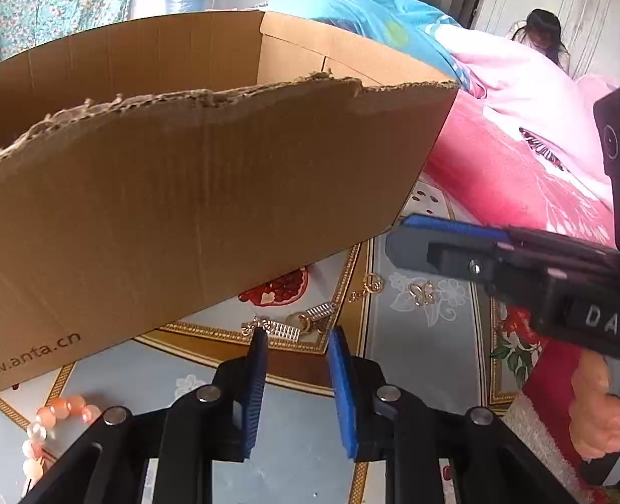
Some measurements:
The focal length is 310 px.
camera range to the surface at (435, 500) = 1.6 in.
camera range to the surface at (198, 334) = 5.4 in.
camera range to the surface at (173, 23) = 7.6 in.
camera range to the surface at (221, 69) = 10.0 in.
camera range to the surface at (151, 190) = 3.1 in.
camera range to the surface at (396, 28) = 16.0 in.
